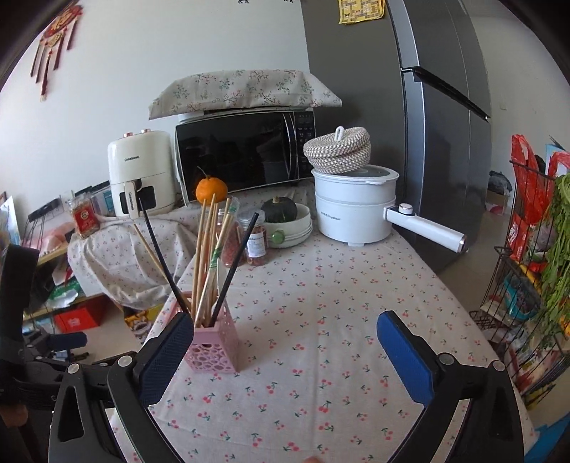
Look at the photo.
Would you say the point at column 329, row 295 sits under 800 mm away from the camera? Yes.
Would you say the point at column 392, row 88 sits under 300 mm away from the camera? No.
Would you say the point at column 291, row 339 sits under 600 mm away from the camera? Yes.
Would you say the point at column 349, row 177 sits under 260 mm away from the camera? No.
